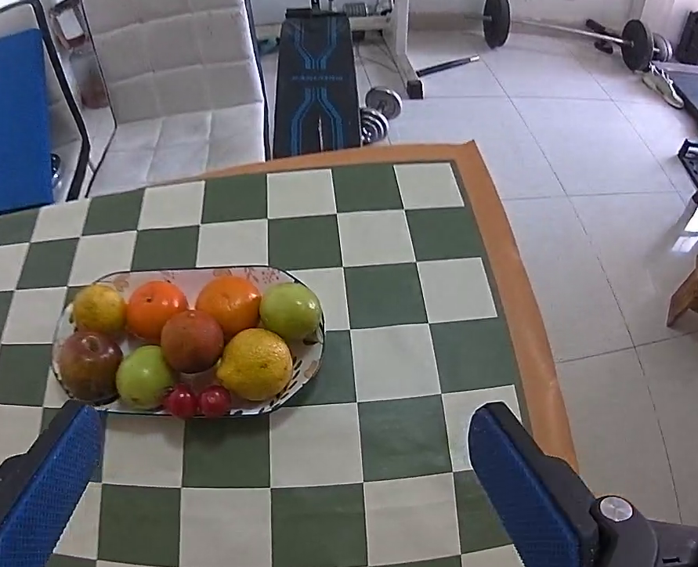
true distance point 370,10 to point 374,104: 25.0 in
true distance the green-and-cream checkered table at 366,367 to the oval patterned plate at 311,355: 2.2 in
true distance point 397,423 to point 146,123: 40.9 in
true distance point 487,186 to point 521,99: 62.2 in
